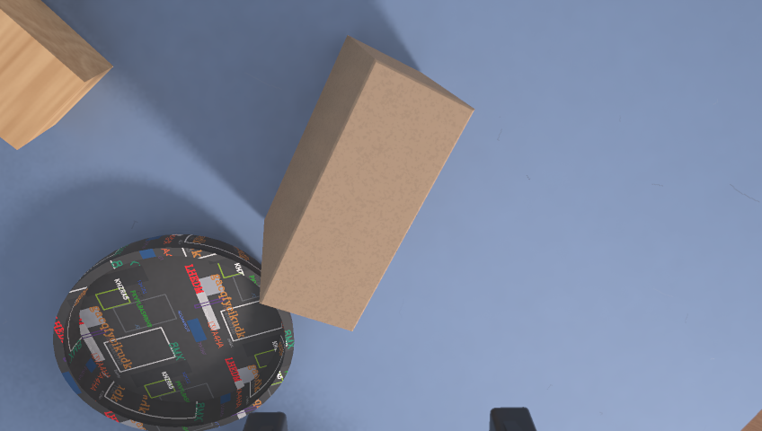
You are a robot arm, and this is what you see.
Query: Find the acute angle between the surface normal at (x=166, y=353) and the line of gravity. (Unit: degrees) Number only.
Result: 0
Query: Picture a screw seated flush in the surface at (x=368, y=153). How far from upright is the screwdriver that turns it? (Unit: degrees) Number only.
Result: 0
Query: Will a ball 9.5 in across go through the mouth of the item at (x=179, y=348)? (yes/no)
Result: no
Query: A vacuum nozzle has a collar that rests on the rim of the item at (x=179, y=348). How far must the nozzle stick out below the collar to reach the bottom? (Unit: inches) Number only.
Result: 0.7
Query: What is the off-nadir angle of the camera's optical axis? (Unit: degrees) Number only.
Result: 26
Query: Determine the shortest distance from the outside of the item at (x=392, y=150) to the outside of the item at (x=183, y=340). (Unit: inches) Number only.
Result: 0.8
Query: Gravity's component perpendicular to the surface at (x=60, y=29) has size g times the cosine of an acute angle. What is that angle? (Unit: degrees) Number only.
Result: 90
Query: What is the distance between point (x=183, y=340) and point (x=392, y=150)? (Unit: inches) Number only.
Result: 7.8
